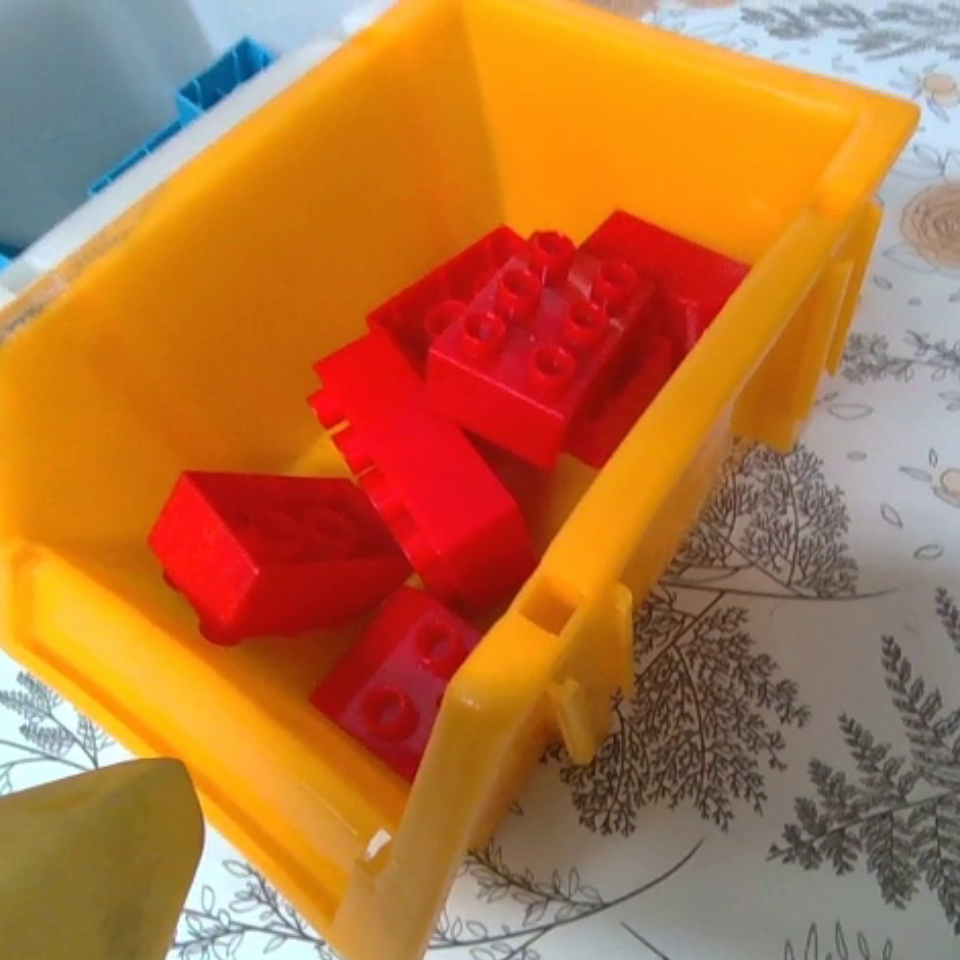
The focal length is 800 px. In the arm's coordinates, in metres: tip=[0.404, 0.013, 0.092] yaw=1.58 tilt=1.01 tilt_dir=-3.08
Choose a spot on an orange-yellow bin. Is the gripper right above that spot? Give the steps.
Orange-yellow bin: at (233, 265)
Spot straight below the gripper: (624, 875)
Offset right in the picture ≈ -0.075 m
Offset up in the picture ≈ 0.110 m
Picture right, in the arm's axes = (cos(yaw), sin(yaw)) = (cos(1.58), sin(1.58)) = (-0.009, 1.000)
Picture up, in the arm's axes = (-sin(yaw), cos(yaw)) = (-1.000, -0.009)
Move = offset right × picture right + offset up × picture up = -0.075 × (-0.009, 1.000) + 0.110 × (-1.000, -0.009) = (-0.109, -0.076) m
Target = tip + move = (0.404, 0.013) + (-0.109, -0.076) = (0.295, -0.063) m
Distance to move = √((-0.109)² + (-0.076)²) = 0.133 m
Lined up (within 0.02 m)? 0.133 ≥ 0.02, so no
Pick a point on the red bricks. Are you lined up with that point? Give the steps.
Red bricks: at (477, 388)
Spot straight below the gripper: (624, 875)
Offset right in the picture ≈ -0.024 m
Offset up in the picture ≈ 0.084 m
Picture right, in the arm's axes = (cos(yaw), sin(yaw)) = (cos(1.58), sin(1.58)) = (-0.009, 1.000)
Picture up, in the arm's axes = (-sin(yaw), cos(yaw)) = (-1.000, -0.009)
Move = offset right × picture right + offset up × picture up = -0.024 × (-0.009, 1.000) + 0.084 × (-1.000, -0.009) = (-0.084, -0.025) m
Target = tip + move = (0.404, 0.013) + (-0.084, -0.025) = (0.320, -0.012) m
Distance to move = √((-0.084)² + (-0.025)²) = 0.088 m
Lined up (within 0.02 m)? 0.088 ≥ 0.02, so no
